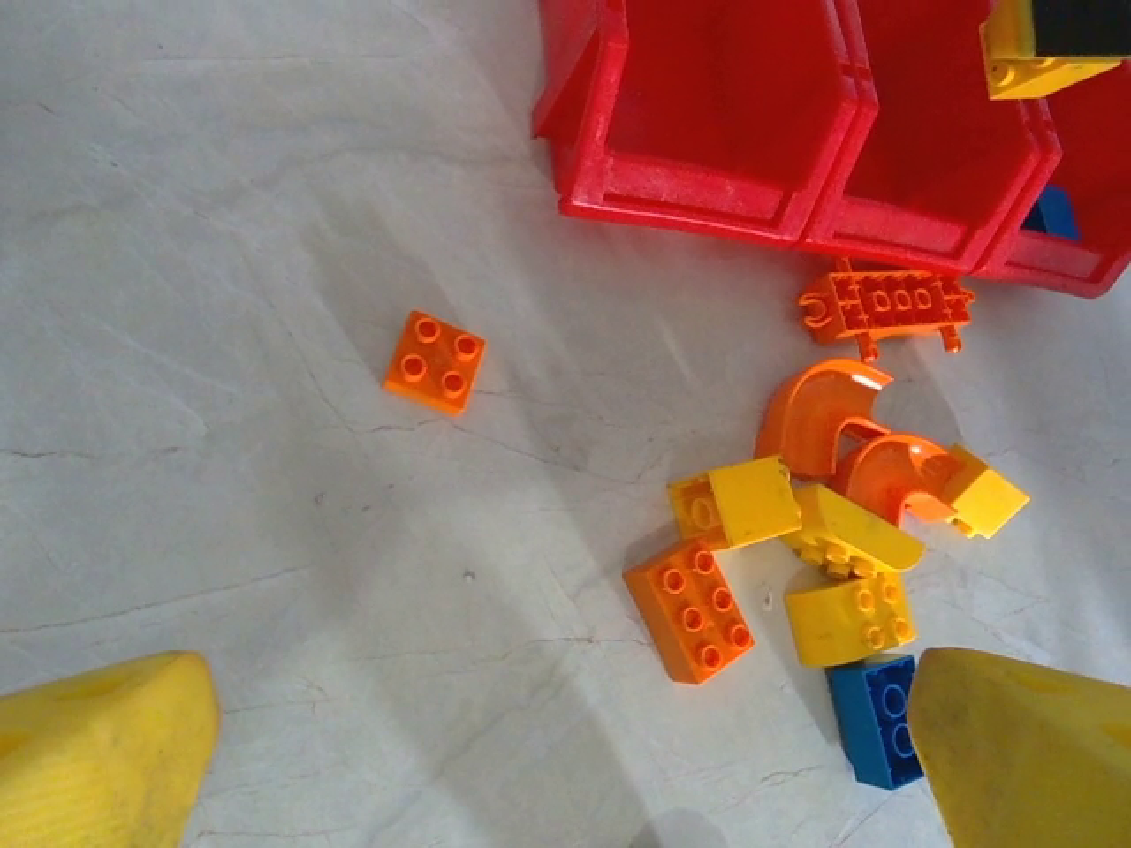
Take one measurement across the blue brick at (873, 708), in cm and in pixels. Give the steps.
Physical span: about 5.1 cm
Opposite edges: (870, 660), (878, 787)
Span in the image = sqrt((878 - 870)^2 + (787 - 660)^2) = 127 px
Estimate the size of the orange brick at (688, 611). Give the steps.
Physical span: about 4.8 cm
Opposite edges: (662, 556), (718, 672)
Span in the image = sqrt((718 - 662)^2 + (672 - 556)^2) = 129 px
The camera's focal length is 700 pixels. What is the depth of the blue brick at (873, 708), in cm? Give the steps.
Distance from the camera = focal length * physical span / span in the image = 700 * 5.1 / 127 = 28.1 cm
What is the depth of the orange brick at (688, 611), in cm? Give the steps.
Distance from the camera = focal length * physical span / span in the image = 700 * 4.8 / 129 = 26.0 cm
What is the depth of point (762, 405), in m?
0.332
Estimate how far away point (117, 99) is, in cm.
25.0
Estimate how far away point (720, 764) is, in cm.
27.7
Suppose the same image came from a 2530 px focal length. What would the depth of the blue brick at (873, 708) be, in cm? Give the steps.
Distance from the camera = focal length * physical span / span in the image = 2530 * 5.1 / 127 = 101.6 cm
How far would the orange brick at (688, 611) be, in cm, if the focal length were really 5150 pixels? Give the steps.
Distance from the camera = focal length * physical span / span in the image = 5150 * 4.8 / 129 = 191.6 cm
